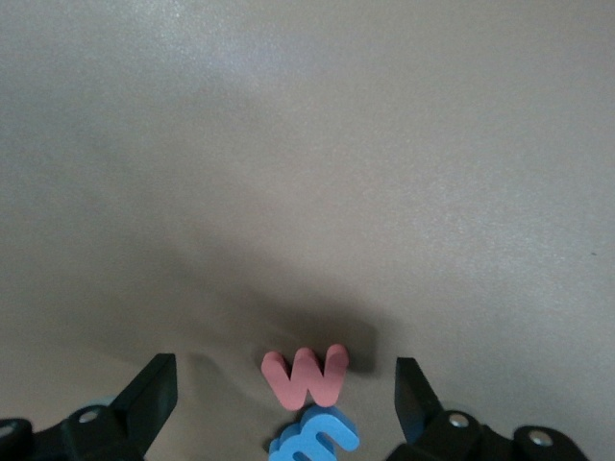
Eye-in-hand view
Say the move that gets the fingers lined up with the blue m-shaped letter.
Correction is 0.8 centimetres to the right and 2.4 centimetres down.
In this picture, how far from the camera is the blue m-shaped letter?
About 15.9 centimetres.
